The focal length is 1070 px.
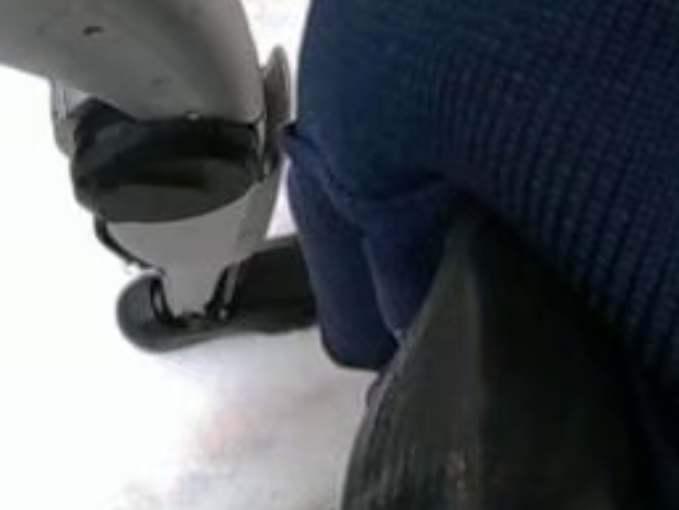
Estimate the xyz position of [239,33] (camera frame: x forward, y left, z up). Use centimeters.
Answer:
(44.4, 4.0, 9.1)

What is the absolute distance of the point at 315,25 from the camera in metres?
0.08

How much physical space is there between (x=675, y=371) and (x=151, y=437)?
78.6 centimetres

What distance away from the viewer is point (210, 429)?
81.2 centimetres

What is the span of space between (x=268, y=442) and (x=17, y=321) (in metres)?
0.21

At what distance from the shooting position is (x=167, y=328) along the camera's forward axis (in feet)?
2.61

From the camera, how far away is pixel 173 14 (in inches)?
15.49

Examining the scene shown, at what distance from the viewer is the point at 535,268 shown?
0.06 m

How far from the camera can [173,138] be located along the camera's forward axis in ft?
1.48

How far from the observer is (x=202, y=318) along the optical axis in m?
0.78

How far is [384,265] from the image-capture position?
0.09 meters

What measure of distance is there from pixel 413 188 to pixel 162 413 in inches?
30.09

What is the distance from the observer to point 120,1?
367 millimetres

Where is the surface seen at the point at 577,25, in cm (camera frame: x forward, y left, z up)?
(6.1, -1.4, 1.4)

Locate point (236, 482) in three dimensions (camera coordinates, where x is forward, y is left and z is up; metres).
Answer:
(0.802, 0.070, -0.161)

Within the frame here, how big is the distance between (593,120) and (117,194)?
42.5cm
